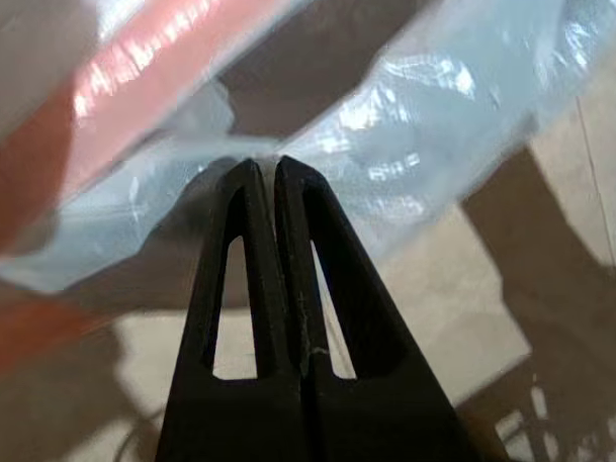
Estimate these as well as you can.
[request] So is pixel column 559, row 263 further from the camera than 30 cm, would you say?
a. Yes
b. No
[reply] a
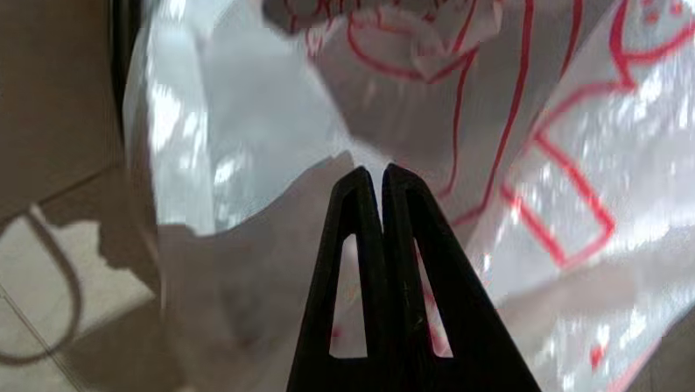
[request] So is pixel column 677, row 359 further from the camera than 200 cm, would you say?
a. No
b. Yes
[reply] a
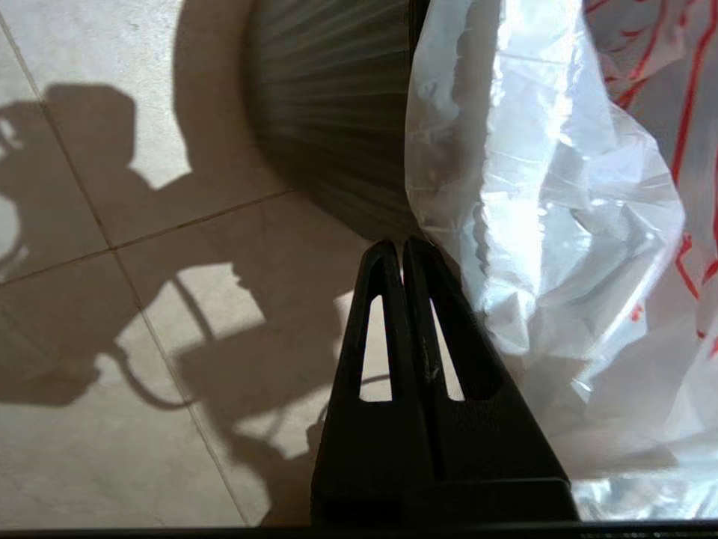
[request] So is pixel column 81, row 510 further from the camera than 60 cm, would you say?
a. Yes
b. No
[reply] b
